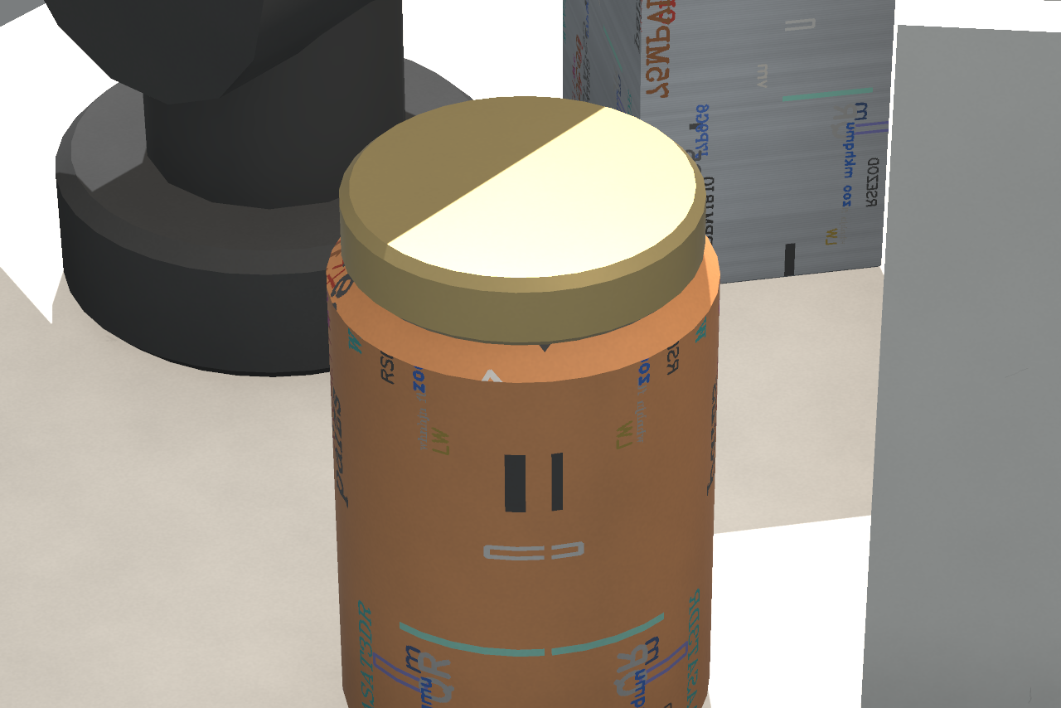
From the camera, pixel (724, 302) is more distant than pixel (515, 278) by 22.1 cm.
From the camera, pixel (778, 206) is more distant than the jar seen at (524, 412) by 20.6 cm.
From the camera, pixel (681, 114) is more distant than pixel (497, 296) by 19.7 cm.
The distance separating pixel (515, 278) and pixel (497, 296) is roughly 0.5 cm.
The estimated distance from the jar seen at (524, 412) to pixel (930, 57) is 10.0 cm.
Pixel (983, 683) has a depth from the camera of 79.8 cm.
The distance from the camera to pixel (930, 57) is 71.9 cm.
